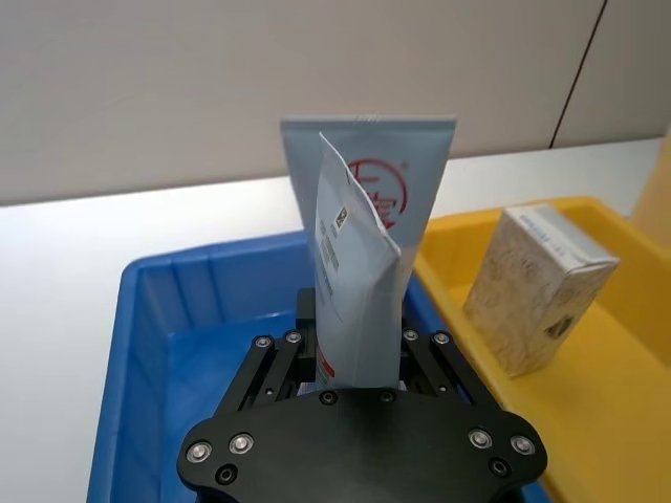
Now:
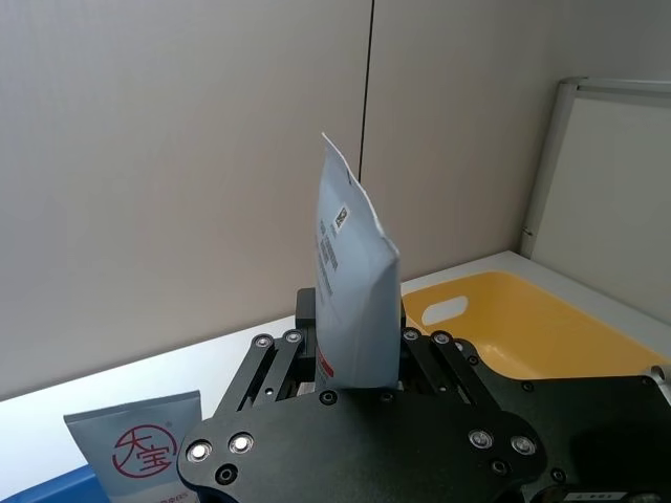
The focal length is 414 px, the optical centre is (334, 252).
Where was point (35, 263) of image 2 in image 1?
[219, 28]
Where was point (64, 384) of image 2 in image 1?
[236, 184]
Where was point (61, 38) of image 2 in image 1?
out of view
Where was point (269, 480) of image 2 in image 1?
on the gripper
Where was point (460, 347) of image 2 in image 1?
on the gripper
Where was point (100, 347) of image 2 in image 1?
[272, 151]
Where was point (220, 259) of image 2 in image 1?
[413, 63]
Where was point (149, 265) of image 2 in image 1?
[334, 55]
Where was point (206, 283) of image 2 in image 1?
[391, 93]
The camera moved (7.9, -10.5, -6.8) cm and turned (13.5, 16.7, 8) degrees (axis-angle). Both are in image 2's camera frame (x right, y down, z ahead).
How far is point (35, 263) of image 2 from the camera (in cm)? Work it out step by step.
Match in image 1: (219, 28)
Lens distortion: small
With the camera's turn undone = (219, 28) rotated by (-13.5, -16.7, -8) degrees = (66, 147)
Parallax in y = 147 - 263 = -116 px
Pixels from centre = 147 - 252 = -105 px
Depth = (focal length * move down - pixels from centre * move ahead) / parallax = (414 * (-10.5) - (-105) * (-6.8)) / (-116) = (-4347 - 714) / (-116) = -5061 / (-116) = 43.6 cm
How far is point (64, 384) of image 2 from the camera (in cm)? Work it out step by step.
Match in image 1: (236, 184)
Lens distortion: small
With the camera's turn undone = (236, 184) rotated by (-13.5, -16.7, -8) degrees = (93, 305)
Parallax in y = 305 - 384 = -79 px
Pixels from centre = 305 - 252 = 53 px
Depth = (focal length * move down - pixels from centre * move ahead) / parallax = (414 * (-10.5) - 53 * (-6.8)) / (-79) = (-4347 - (-360.4)) / (-79) = -3986.6 / (-79) = 50.5 cm
